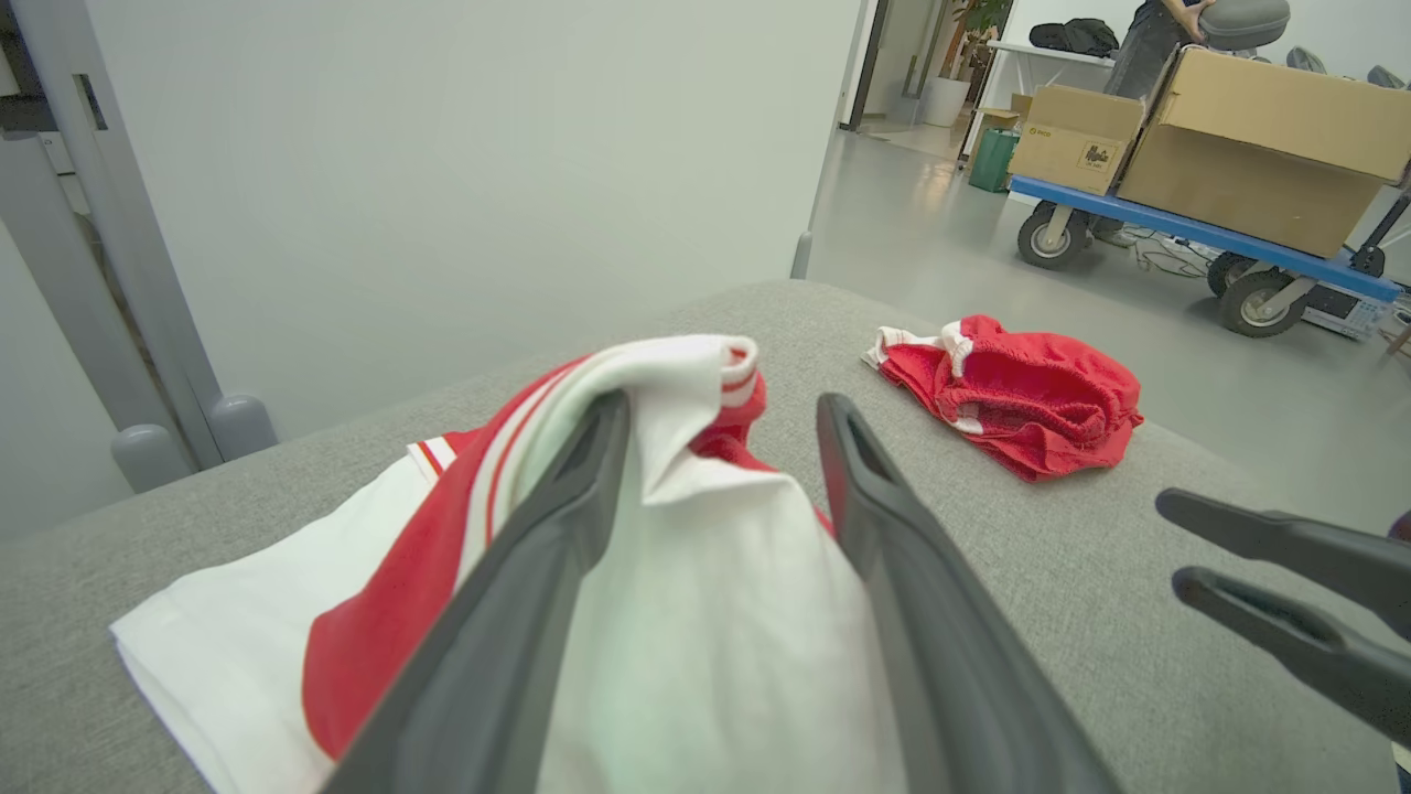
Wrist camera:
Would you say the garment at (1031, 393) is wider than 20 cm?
No.
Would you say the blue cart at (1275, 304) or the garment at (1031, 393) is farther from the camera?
The blue cart.
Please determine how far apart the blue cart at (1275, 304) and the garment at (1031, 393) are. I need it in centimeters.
Roughly 234 cm.
